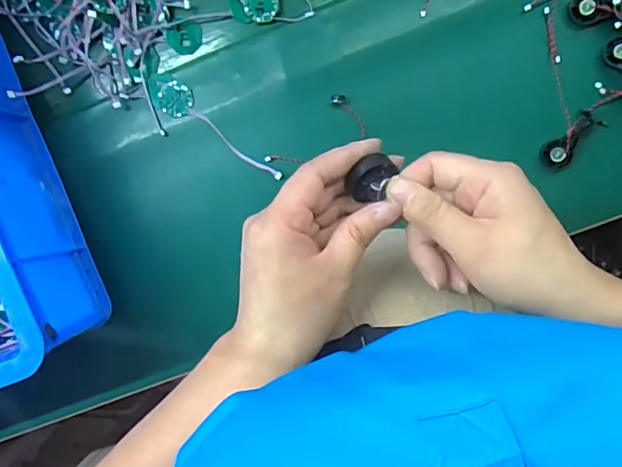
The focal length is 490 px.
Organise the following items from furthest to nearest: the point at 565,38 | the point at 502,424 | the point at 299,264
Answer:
1. the point at 565,38
2. the point at 299,264
3. the point at 502,424

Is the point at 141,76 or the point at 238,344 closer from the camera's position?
the point at 238,344

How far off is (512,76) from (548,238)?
1.023 ft

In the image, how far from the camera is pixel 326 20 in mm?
491

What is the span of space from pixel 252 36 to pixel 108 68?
0.15m

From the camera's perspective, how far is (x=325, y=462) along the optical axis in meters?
0.16

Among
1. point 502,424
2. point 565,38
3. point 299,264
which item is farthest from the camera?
point 565,38

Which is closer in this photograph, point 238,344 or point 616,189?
point 238,344

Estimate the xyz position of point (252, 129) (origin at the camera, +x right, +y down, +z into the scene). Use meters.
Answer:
(-0.060, -0.106, 0.503)

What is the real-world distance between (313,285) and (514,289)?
0.314ft

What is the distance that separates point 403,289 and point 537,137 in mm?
287

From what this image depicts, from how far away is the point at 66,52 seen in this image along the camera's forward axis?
1.645ft

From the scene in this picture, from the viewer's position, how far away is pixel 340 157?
26.1cm

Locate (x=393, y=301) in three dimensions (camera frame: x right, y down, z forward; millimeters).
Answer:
(48, 39, 288)

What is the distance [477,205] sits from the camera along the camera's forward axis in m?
0.25

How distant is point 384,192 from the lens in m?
0.27

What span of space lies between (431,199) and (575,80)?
323mm

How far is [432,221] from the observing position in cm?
25.5

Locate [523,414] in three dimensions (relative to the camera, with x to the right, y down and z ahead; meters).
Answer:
(0.063, 0.054, 0.147)

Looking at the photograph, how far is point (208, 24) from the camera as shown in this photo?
0.50 metres

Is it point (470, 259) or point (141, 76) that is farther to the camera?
point (141, 76)

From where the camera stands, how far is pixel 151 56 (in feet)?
1.68

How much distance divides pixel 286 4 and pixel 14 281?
13.93 inches
